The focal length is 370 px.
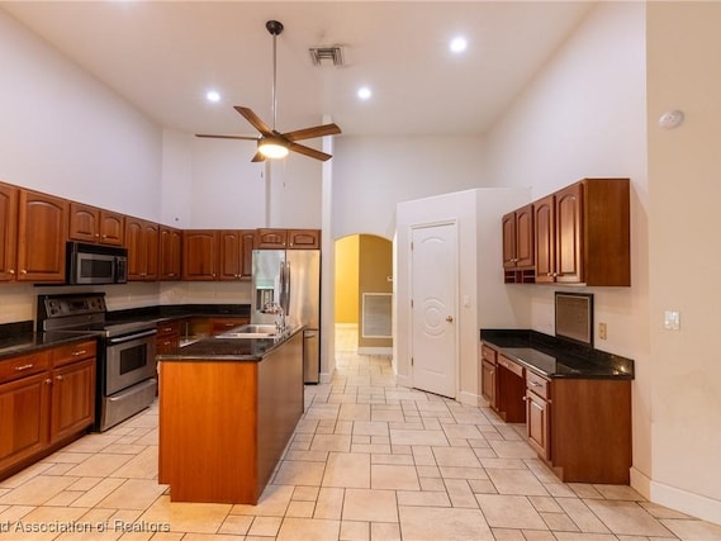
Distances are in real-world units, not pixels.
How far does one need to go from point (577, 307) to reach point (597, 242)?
0.82m

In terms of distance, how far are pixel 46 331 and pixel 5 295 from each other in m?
0.47

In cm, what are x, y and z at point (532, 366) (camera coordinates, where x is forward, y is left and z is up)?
(304, -138, -78)

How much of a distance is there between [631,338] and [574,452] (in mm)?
915

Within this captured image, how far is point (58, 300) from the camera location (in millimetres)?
3517

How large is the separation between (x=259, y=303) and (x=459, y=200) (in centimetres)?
299

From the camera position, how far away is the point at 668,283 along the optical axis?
2498 mm

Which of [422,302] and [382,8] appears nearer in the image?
[382,8]

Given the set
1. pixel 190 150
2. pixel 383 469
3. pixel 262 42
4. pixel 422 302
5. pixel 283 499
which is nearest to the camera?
pixel 283 499

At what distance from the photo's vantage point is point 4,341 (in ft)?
9.33

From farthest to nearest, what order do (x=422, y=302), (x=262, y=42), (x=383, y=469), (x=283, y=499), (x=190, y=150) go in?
(x=190, y=150), (x=422, y=302), (x=262, y=42), (x=383, y=469), (x=283, y=499)

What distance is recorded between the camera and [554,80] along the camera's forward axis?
3.87 m

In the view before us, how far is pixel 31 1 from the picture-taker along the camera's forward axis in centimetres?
296

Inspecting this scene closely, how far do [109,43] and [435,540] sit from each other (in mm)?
4919

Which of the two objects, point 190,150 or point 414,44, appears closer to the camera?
point 414,44

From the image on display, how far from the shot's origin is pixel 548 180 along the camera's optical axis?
3997 millimetres

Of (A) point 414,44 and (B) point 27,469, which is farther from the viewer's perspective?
(A) point 414,44

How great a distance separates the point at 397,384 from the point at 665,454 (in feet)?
10.1

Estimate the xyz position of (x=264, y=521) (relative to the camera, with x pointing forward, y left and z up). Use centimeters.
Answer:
(217, 58, -149)

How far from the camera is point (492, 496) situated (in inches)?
99.5

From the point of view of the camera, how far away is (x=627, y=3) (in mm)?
2773

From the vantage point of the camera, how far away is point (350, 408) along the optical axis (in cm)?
419

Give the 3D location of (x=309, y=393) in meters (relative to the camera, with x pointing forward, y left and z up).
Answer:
(4.73, 0.66, -1.59)
